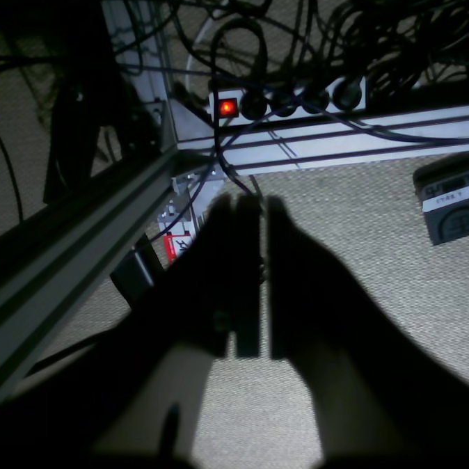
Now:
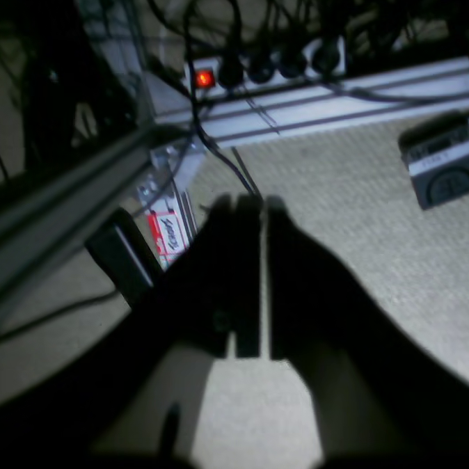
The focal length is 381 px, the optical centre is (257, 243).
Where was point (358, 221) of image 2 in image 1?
[369, 251]
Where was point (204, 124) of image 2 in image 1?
[226, 152]
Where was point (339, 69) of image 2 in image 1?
[360, 107]
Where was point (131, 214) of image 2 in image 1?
[151, 238]
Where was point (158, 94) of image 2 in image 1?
[182, 121]
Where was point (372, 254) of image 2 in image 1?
[381, 284]
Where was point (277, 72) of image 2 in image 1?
[299, 106]
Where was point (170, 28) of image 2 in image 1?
[197, 57]
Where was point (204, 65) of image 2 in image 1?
[229, 96]
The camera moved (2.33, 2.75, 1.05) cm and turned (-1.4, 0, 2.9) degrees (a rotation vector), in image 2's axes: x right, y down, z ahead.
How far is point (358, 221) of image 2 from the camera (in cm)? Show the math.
Same point in image 1: (369, 251)
Lens distortion: small
Without the rotation = (369, 251) rotated by (1.4, 0, -2.9) degrees = (369, 236)
Disparity in y = 236 - 221 = 15 px
Pixels from centre = 236 - 243 = -7 px
Depth = (focal length * move down - pixels from centre * move ahead) / disparity = (381 * 2.75 - (-7) * 1.05) / 15 = (1047.75 - (-7.35)) / 15 = 1055.1 / 15 = 70.3 cm
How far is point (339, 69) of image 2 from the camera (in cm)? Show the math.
Same point in image 1: (360, 107)
Lens distortion: small
Without the rotation = (360, 107) rotated by (1.4, 0, -2.9) degrees = (354, 91)
Disparity in y = 91 - 69 = 22 px
Pixels from centre = 91 - 243 = -152 px
Depth = (focal length * move down - pixels from centre * move ahead) / disparity = (381 * 2.75 - (-152) * 1.05) / 22 = (1047.75 - (-159.6)) / 22 = 1207.35 / 22 = 54.9 cm
